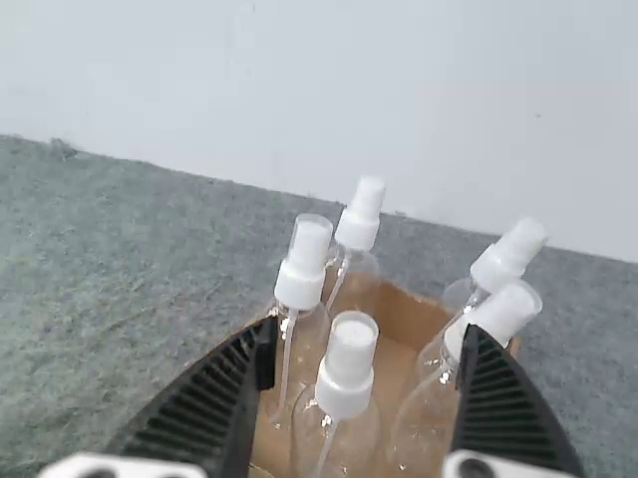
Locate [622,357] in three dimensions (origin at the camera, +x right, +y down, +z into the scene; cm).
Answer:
(23.1, 9.2, 35.3)

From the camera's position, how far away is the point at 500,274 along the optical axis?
0.234 metres

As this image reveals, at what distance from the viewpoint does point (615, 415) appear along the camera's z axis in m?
0.311

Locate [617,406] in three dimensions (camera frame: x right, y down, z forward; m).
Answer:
(0.205, 0.118, 0.318)

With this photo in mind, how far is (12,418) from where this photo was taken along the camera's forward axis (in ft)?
0.896

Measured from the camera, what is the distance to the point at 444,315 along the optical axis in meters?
0.325

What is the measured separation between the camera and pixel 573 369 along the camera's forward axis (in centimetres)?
34.0

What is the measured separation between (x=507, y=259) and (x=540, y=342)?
167 millimetres

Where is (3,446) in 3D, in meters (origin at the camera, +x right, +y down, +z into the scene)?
(-0.189, 0.121, 0.259)

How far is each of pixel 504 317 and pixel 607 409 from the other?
0.194 metres

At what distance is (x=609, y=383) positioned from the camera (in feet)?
1.090

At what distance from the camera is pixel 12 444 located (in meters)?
0.261

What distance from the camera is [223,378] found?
10.0 centimetres

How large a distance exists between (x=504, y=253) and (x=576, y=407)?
16.1cm

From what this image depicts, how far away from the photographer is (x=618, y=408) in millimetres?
316

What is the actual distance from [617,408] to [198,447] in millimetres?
336

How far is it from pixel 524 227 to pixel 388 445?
15.9 centimetres
